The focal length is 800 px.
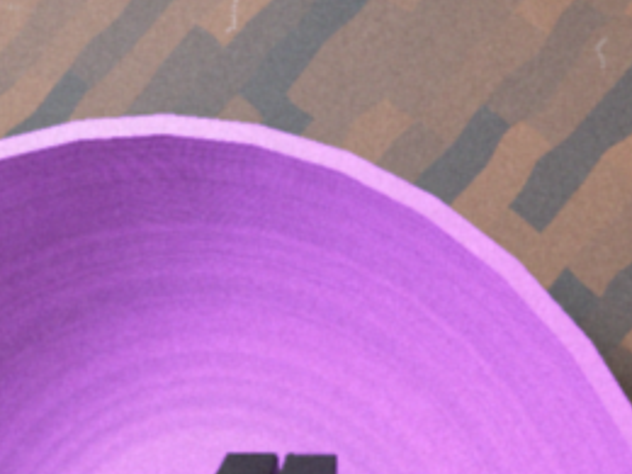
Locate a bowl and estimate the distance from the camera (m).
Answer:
[79, 424], 0.169 m

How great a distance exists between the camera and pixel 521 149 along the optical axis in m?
0.157

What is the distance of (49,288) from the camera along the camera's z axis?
0.526ft

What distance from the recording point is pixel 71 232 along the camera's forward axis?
15.4 cm

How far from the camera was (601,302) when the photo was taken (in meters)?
0.145
